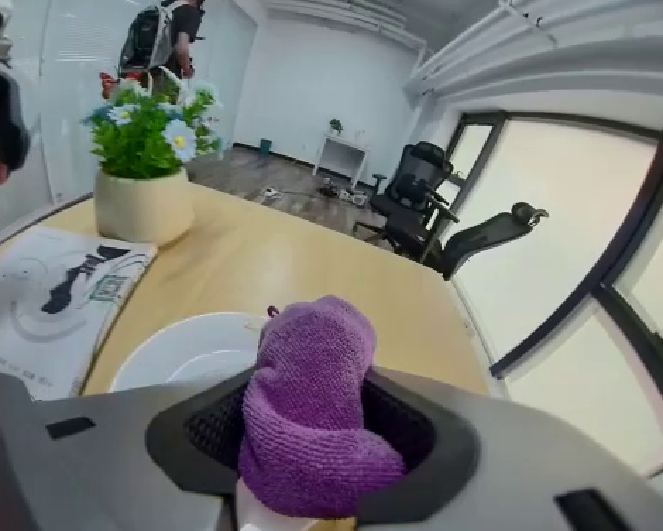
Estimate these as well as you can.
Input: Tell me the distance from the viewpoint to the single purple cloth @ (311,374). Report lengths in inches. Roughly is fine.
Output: 3 in
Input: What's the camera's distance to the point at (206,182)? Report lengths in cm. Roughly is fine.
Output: 216 cm
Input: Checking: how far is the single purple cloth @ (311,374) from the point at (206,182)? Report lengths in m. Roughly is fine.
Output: 2.73 m
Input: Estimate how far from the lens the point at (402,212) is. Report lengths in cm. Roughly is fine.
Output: 188 cm
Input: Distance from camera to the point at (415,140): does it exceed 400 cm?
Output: Nope
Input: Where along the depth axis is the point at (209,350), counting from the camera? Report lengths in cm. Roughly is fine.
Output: 13 cm
